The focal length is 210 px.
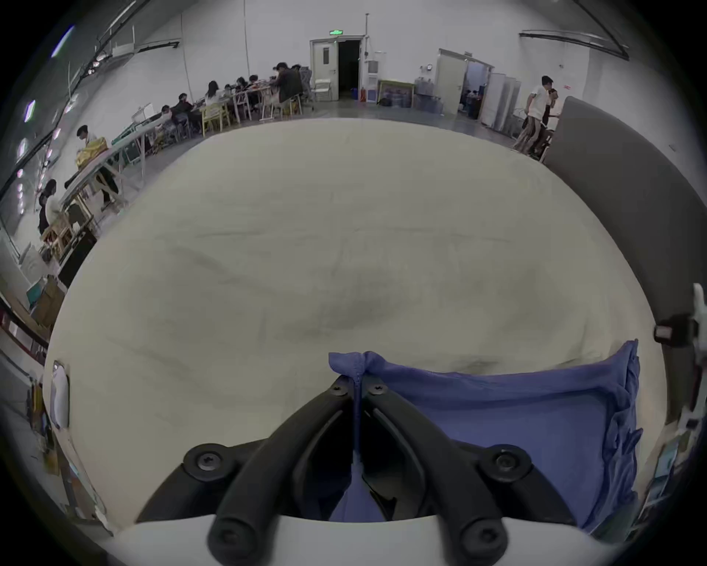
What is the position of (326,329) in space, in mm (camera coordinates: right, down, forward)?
(-29, 48, 216)

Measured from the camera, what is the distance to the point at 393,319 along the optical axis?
0.223 metres

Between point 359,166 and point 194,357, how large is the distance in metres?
0.489

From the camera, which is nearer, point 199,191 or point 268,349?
point 268,349

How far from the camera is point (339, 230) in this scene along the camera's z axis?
305mm

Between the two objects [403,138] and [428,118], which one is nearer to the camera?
[403,138]

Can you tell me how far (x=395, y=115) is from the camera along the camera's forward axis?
342.6cm

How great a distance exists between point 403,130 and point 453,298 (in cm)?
79.5

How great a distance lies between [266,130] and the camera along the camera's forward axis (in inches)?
29.18

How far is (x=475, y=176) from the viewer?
461 mm

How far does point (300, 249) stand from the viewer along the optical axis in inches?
11.10

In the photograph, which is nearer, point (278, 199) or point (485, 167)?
point (278, 199)

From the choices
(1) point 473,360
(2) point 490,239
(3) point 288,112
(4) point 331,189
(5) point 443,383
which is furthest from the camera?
(3) point 288,112

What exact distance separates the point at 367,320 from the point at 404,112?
18.030 feet

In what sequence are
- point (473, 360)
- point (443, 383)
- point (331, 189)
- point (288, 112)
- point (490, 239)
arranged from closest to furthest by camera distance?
point (443, 383), point (473, 360), point (490, 239), point (331, 189), point (288, 112)

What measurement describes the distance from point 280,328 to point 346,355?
76 millimetres

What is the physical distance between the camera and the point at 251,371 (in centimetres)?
18.4

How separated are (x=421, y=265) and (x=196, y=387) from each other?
0.310 m

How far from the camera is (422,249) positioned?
0.938 feet

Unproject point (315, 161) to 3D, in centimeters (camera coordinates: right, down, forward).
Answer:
(-9.7, -31.0, 46.8)

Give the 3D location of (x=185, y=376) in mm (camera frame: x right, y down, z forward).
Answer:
(-191, 104, 172)

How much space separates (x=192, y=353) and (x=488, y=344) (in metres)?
0.341

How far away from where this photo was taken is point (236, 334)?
20.7cm
